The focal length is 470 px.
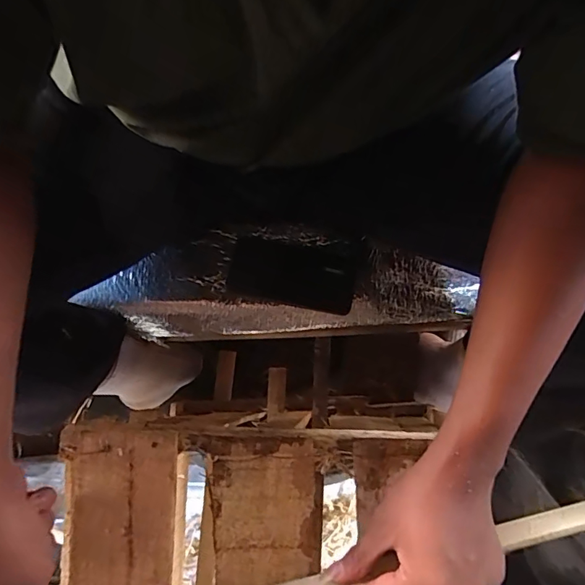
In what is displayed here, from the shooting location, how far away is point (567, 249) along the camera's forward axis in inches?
12.42

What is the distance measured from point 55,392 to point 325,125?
1.255 ft

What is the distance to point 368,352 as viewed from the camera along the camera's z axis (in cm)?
76.5

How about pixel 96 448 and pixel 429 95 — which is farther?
pixel 96 448

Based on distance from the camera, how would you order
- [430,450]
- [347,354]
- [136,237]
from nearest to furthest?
[430,450]
[136,237]
[347,354]

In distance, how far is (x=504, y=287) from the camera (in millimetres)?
340

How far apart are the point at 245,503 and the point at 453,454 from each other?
175 mm

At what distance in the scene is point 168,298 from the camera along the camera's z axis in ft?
1.909

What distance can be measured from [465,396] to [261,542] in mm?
204

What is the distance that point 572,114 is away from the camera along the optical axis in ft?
0.944

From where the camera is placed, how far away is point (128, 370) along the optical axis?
1.942 feet

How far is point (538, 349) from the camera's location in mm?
334

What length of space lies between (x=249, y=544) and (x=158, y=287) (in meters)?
0.318

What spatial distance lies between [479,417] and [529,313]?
0.266 ft

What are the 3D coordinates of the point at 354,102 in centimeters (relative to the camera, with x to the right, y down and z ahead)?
(4.1, -12.5, 30.9)

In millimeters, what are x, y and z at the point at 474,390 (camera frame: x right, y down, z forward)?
(132, 71, 342)

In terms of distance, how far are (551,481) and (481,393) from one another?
0.478 metres

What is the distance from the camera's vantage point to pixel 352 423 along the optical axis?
0.592m

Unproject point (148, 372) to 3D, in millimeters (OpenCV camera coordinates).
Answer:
(-190, 106, 622)

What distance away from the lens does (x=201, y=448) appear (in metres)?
0.401

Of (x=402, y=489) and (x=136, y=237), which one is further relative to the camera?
(x=136, y=237)

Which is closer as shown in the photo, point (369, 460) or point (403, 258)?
point (369, 460)

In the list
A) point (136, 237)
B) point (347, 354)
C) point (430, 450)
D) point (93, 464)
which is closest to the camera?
point (430, 450)
